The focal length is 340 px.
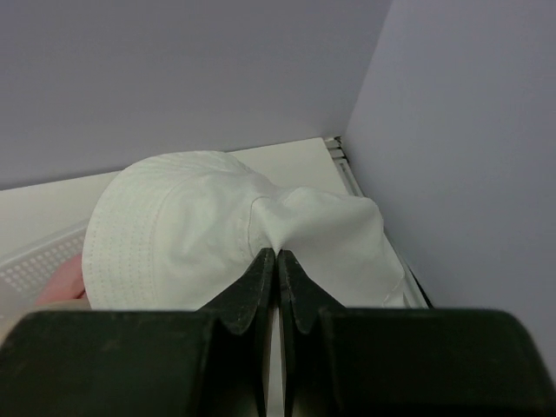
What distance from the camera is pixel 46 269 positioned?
0.528m

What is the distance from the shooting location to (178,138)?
2.247 feet

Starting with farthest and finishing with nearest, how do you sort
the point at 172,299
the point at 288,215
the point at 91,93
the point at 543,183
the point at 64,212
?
the point at 64,212 → the point at 91,93 → the point at 543,183 → the point at 172,299 → the point at 288,215

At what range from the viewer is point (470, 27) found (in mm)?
441

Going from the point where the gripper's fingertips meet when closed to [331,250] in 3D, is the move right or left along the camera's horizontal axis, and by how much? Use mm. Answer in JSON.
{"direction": "right", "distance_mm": 28}

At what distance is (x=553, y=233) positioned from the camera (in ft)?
1.291

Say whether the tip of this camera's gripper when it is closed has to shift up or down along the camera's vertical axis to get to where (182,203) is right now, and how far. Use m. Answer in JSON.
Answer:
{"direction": "up", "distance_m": 0.021}

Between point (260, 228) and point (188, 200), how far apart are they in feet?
0.176

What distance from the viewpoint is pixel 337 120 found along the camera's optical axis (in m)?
0.775

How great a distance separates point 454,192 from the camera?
0.531m

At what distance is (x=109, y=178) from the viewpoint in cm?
69.5

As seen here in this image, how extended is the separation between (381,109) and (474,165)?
239mm

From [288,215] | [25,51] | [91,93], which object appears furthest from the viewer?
[91,93]

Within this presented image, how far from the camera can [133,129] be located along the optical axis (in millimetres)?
633

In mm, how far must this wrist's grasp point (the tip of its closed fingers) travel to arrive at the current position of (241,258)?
18

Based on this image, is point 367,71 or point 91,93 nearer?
point 91,93

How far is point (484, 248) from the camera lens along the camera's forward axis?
0.498m

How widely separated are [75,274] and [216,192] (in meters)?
0.394

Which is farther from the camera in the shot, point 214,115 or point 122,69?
point 214,115

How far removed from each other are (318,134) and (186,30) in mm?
384

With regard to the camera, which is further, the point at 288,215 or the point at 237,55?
the point at 237,55

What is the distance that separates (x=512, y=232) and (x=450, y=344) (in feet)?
1.669

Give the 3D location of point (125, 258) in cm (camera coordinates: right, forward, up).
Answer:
(-8.2, 18.6, -2.8)

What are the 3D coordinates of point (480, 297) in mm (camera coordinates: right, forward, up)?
(316, 524, -140)

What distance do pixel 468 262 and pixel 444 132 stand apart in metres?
0.207

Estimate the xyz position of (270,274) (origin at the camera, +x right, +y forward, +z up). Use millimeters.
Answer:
(-2, 112, -22)

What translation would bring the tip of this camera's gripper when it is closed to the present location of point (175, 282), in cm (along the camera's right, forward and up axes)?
(-4.8, 2.5, -2.0)
